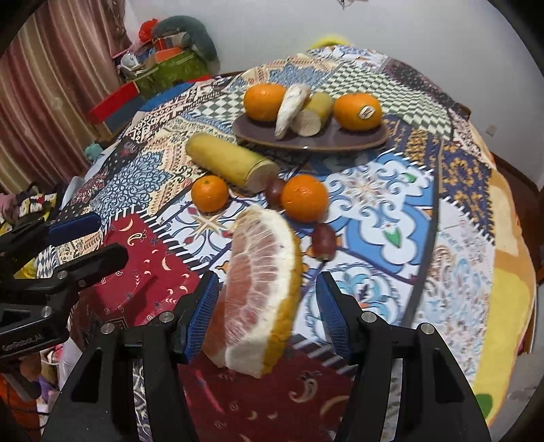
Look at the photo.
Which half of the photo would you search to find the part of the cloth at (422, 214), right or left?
right
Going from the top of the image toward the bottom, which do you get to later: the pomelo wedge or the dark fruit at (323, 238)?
the pomelo wedge
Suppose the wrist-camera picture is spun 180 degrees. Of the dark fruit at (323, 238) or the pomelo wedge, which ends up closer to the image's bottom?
the dark fruit
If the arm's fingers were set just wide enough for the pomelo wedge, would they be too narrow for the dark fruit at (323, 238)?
no
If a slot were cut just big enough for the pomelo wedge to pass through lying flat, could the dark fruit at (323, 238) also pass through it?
yes
